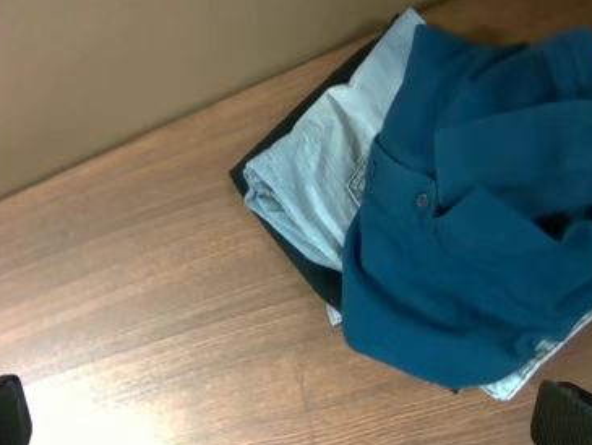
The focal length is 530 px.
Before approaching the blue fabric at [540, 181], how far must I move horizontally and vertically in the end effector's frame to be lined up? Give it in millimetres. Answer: right 153, down 47
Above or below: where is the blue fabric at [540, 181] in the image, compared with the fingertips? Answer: above
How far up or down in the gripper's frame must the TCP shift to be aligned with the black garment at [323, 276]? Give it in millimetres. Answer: down 166
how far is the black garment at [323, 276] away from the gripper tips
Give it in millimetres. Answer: 356
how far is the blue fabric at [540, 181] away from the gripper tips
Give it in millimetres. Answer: 282
